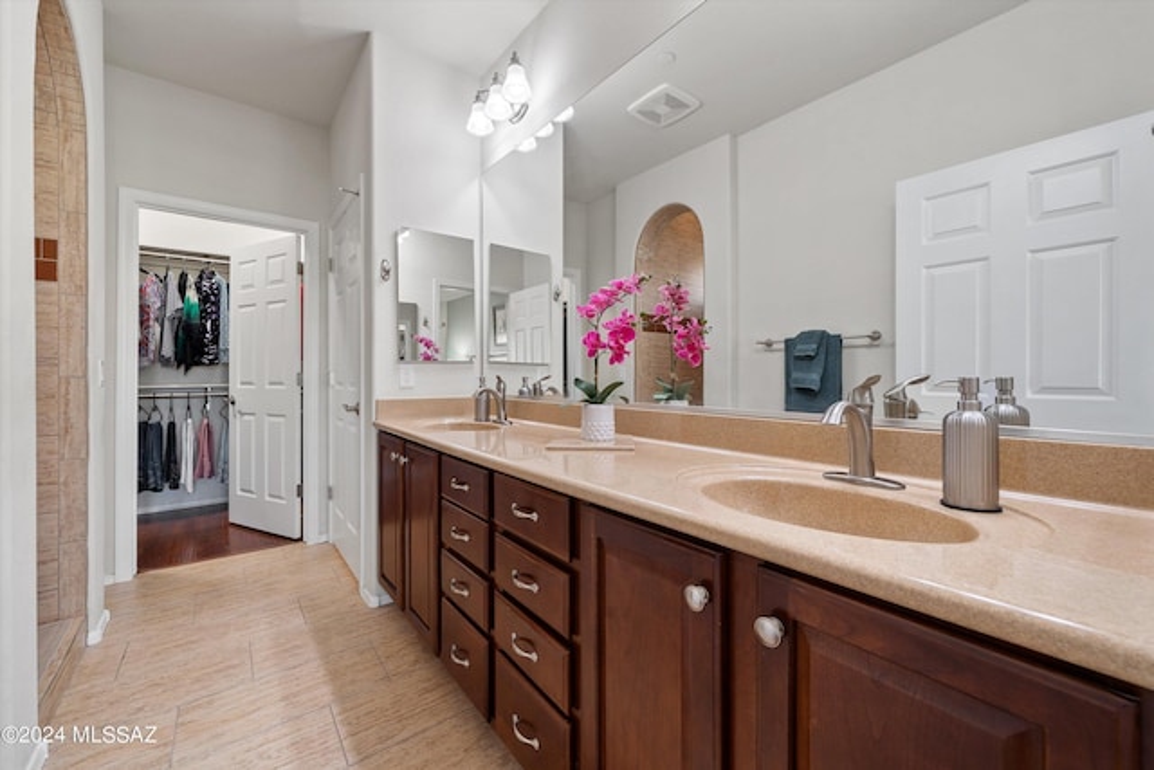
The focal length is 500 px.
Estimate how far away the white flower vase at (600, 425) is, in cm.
161.5
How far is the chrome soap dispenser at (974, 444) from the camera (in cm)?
80.3
